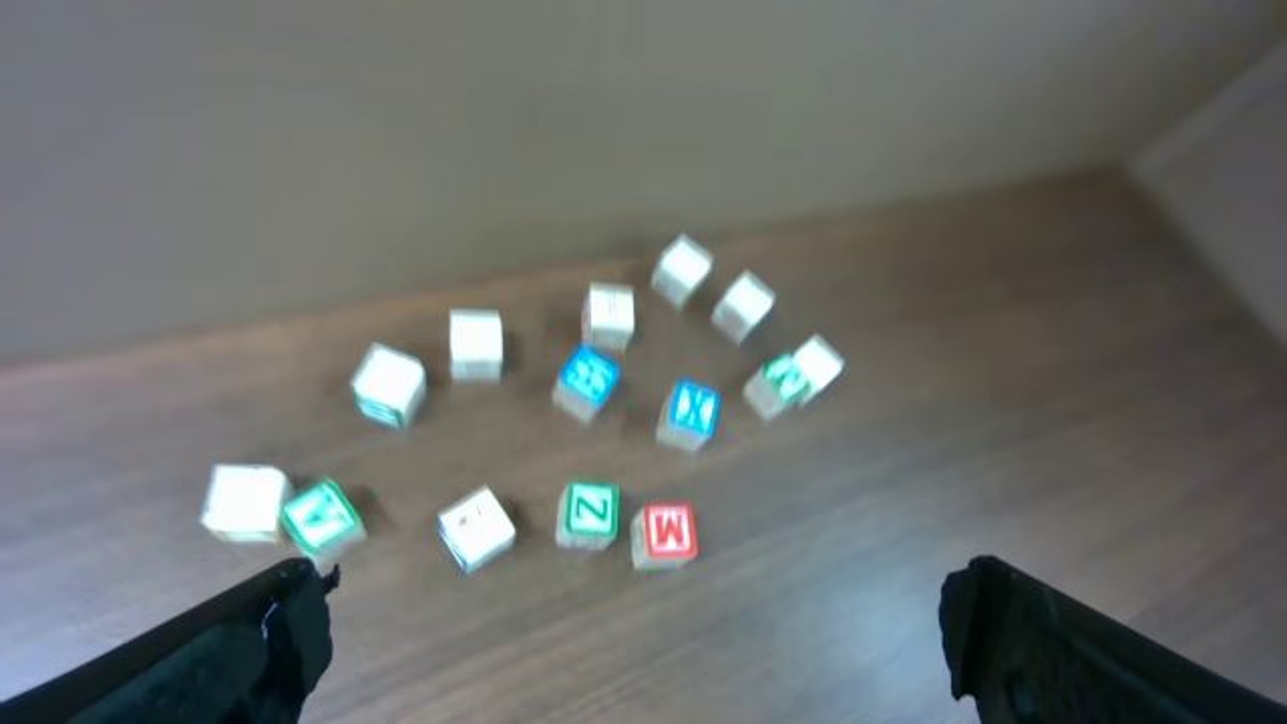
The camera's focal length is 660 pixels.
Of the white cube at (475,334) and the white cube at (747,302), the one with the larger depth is the white cube at (747,302).
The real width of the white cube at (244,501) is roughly 0.035 m.
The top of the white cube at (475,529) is 0.030 m above the work surface.
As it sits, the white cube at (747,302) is 0.032 m tall.
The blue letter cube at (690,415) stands 0.032 m high.
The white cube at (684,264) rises 0.031 m from the work surface.
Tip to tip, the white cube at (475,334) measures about 0.044 m.
